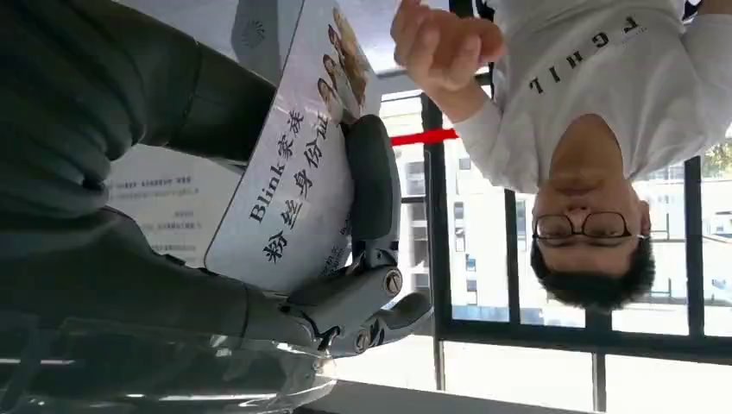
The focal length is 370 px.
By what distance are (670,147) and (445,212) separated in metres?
2.942

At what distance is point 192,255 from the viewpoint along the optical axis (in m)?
3.117

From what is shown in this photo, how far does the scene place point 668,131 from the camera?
26.16 inches

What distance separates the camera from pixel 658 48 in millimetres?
659

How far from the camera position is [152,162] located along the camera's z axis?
3.314 m

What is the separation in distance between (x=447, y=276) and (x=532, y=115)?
296.7cm

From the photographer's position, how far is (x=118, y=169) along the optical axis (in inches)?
137.13

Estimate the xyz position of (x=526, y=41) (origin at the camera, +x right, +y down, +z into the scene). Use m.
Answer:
(0.334, -0.350, 0.771)

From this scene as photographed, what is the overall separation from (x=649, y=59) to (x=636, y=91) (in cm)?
5.7

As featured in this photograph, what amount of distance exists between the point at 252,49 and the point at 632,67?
1.058 meters

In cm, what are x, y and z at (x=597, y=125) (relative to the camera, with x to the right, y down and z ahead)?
(43.4, -15.8, 69.5)

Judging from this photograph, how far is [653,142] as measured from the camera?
0.681 meters

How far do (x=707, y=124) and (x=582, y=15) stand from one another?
0.971 ft

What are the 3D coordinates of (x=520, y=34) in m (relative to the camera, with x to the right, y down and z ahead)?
(0.325, -0.372, 0.784)

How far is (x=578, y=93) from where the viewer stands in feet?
2.345

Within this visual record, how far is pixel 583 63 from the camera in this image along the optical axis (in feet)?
2.334

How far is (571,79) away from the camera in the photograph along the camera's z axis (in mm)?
719
